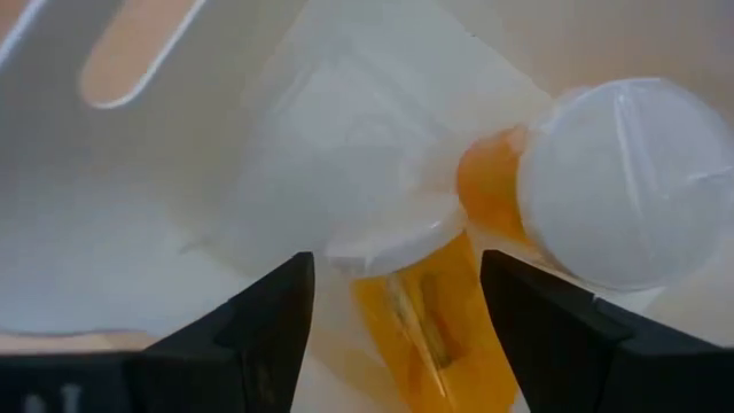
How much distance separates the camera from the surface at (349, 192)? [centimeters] 14.3
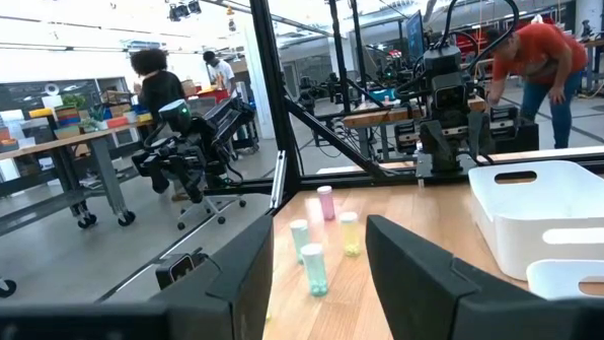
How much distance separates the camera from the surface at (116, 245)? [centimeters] 294.1
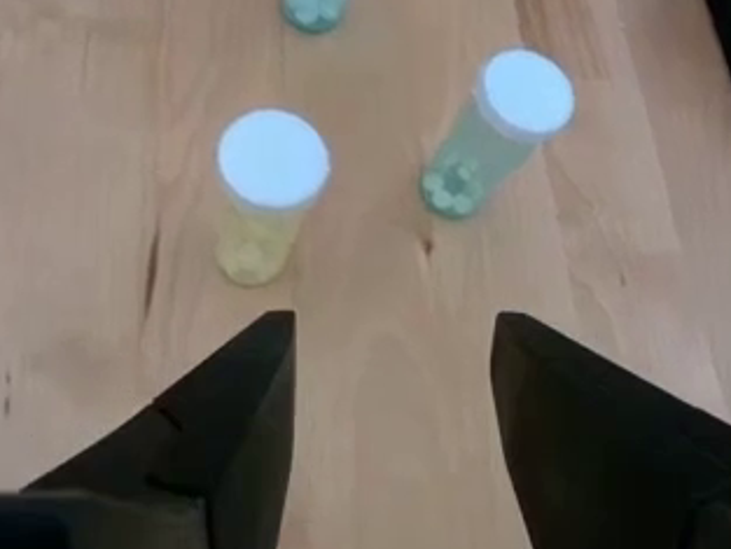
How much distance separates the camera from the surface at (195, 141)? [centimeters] 25.2
